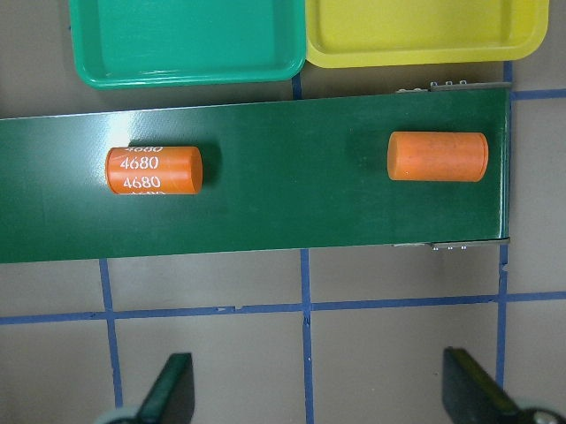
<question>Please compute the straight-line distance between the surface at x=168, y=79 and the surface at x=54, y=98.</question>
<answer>approximately 145 millimeters</answer>
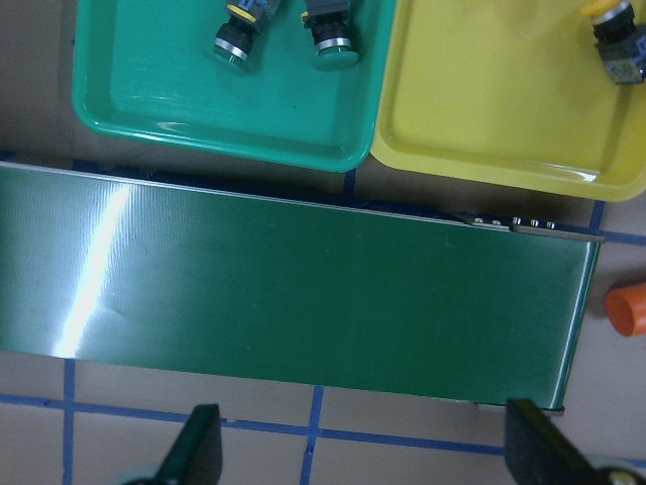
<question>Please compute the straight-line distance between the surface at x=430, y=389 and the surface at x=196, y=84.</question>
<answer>approximately 329 millimeters</answer>
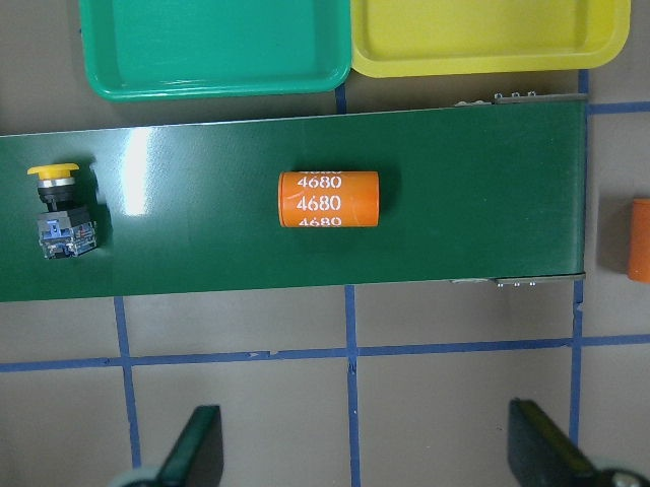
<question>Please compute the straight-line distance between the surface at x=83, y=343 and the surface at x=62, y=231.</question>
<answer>approximately 170 millimeters</answer>
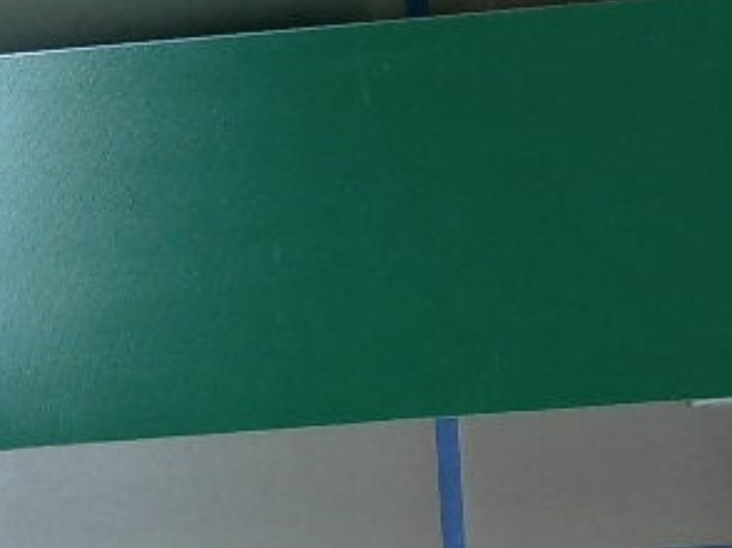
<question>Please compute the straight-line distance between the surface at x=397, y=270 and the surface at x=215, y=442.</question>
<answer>approximately 138 millimeters</answer>
